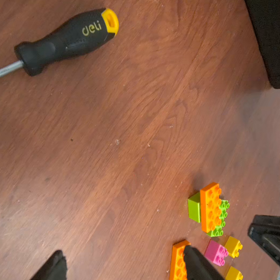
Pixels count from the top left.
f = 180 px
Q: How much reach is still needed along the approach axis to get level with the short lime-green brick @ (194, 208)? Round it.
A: 14 centimetres
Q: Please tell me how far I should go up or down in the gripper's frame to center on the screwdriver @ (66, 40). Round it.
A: 10 centimetres up
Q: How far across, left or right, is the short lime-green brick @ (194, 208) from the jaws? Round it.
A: 10 centimetres to the right
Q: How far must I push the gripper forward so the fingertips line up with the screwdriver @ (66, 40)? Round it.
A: 10 centimetres
